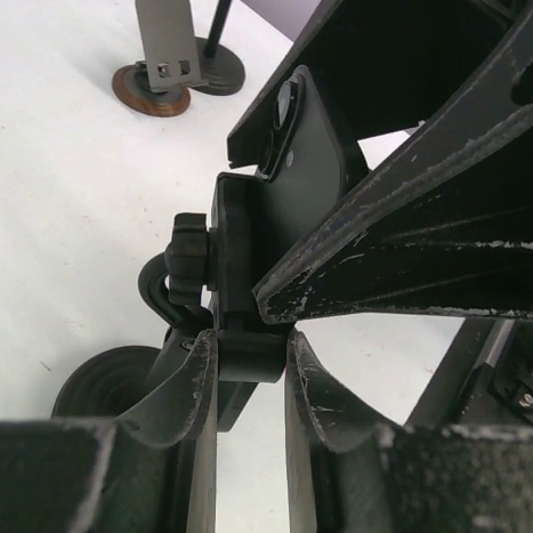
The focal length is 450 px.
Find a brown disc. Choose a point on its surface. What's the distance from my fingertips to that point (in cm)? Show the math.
Where the fingertips would meet: at (255, 330), depth: about 14.9 cm
Brown disc: at (169, 103), depth: about 52.6 cm
Forward = object depth - fingertip depth = 52.6 - 14.9 = 37.7 cm
Right of the fingertips: about -10.6 cm
Down from the fingertips: about -22.4 cm
Distance = sqrt(forward^2 + right^2 + down^2) = sqrt(37.7^2 + (-10.6)^2 + (-22.4)^2) = 45.1 cm
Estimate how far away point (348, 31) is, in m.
0.150
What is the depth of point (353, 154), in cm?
11.6
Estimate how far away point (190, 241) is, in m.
0.167
